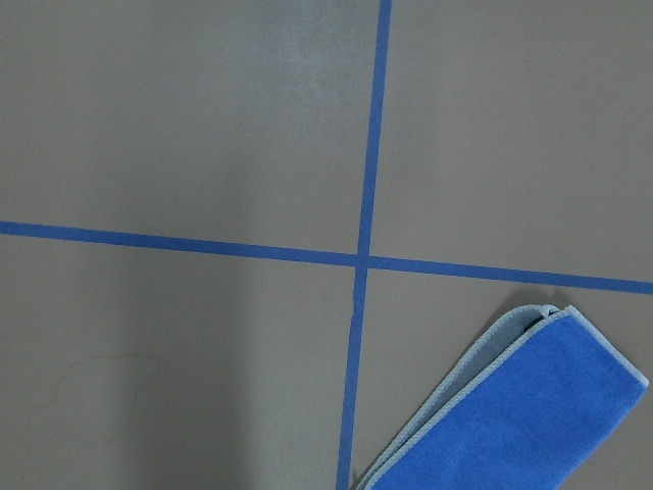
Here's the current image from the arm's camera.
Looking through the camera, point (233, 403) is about 38 cm away.
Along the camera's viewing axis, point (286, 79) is 40 cm out.
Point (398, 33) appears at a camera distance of 41 cm.
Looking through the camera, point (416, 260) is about 40 cm away.
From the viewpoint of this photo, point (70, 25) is 39 cm away.
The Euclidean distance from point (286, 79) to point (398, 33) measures 11 cm.
